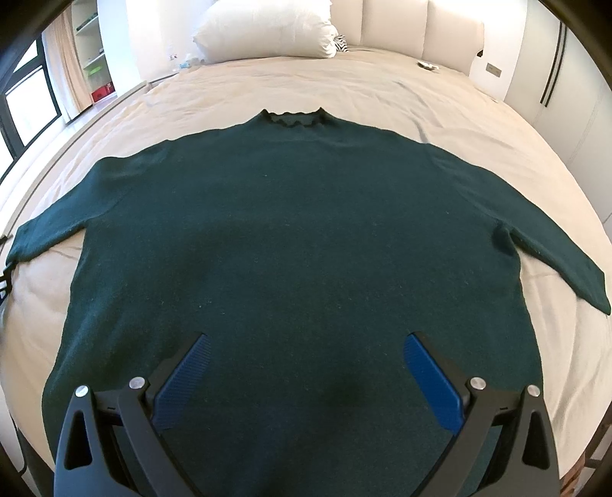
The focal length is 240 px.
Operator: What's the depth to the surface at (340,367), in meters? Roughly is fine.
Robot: About 0.14 m.
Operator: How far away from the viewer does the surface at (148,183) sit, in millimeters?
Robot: About 224 mm.
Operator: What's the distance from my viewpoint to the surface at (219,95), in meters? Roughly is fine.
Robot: About 0.42 m.
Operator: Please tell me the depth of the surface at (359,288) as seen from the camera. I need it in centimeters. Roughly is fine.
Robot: About 17 cm.
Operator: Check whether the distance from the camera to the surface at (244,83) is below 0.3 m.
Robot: No.
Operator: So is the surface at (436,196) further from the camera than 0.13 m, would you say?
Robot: Yes.
